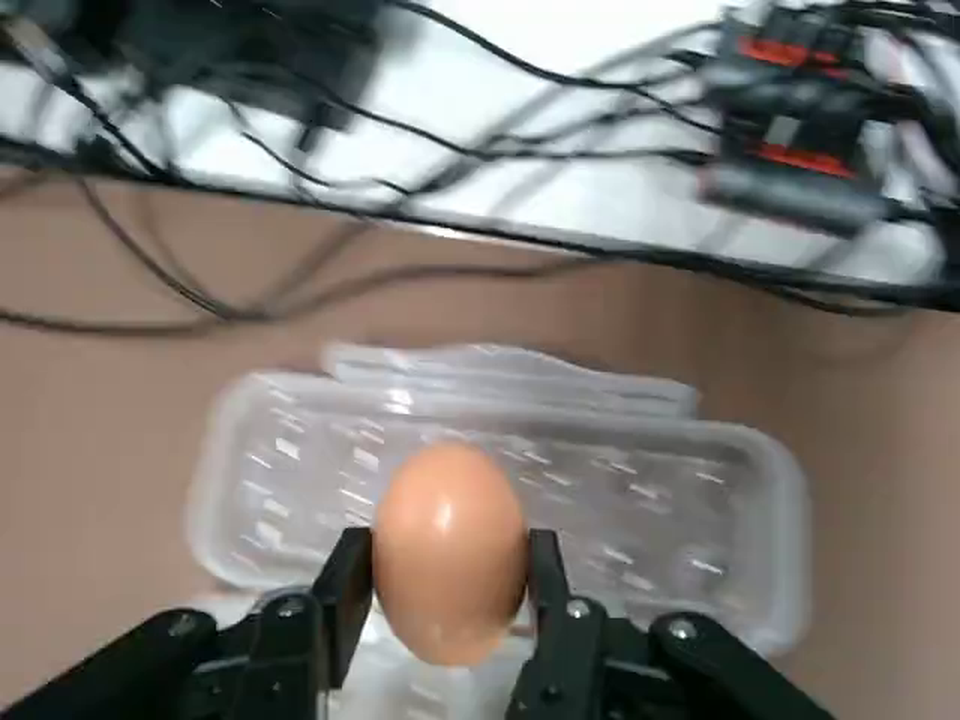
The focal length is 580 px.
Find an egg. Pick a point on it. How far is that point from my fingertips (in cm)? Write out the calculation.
Where the fingertips would meet: at (451, 557), depth ≈ 15.6 cm
Egg: at (447, 524), depth ≈ 14.8 cm
Forward = object depth − fingertip depth = 14.8 − 15.6 = -0.8 cm
Right of the fingertips ≈ -0.1 cm
Down from the fingertips ≈ -1.1 cm
Straight-line distance = √(forward² + right² + down²) = √((-0.8)² + (-0.1)² + (-1.1)²) = 1.4 cm
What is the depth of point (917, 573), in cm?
29.6
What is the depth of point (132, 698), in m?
0.09
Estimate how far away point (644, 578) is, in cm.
30.0
